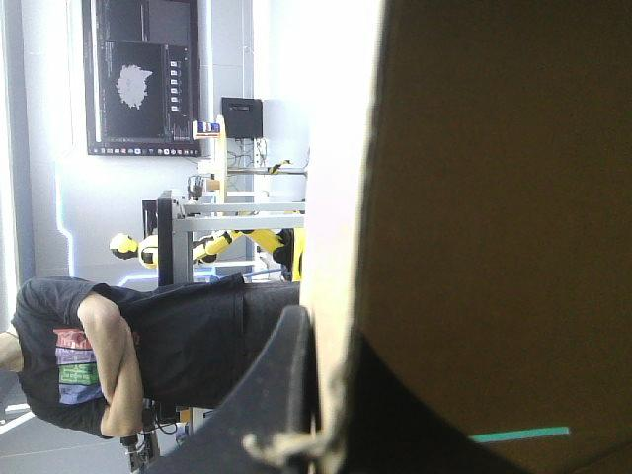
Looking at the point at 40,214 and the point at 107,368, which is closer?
the point at 107,368

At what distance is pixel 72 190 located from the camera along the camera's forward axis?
450.7 cm

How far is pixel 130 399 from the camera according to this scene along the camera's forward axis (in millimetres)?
1194

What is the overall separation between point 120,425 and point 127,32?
4202 mm

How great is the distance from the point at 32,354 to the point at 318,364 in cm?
131.2

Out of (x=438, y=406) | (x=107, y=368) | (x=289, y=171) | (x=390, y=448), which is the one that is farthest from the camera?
(x=289, y=171)

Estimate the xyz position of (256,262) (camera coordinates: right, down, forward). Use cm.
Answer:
(-54.5, 48.4, 475.8)

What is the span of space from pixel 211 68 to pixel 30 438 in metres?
3.43

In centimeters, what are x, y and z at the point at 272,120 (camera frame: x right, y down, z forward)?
(-37.8, -86.6, 459.9)

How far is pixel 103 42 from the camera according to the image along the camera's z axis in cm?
450.7

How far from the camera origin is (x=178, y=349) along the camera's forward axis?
4.098 ft

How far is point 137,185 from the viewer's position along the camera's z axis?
4658 mm

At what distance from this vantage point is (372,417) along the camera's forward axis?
7.1cm

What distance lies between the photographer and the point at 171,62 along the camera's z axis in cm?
466.9

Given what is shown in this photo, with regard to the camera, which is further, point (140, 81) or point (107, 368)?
point (140, 81)

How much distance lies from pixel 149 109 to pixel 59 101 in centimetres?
75.8

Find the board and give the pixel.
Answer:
(494, 197)

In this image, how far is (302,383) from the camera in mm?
82
